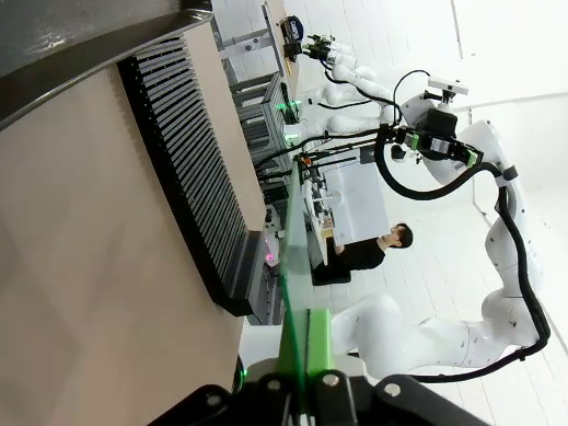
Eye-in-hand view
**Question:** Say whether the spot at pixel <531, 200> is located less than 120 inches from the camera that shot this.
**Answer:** no

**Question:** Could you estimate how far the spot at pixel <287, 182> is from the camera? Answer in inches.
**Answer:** 96.4 inches

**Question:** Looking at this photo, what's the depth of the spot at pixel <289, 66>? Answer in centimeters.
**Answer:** 236.8 centimeters

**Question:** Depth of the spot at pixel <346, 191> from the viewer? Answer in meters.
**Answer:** 2.575 meters

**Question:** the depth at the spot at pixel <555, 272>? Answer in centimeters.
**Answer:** 334.2 centimeters

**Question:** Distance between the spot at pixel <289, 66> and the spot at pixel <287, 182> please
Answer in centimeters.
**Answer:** 73.2 centimeters

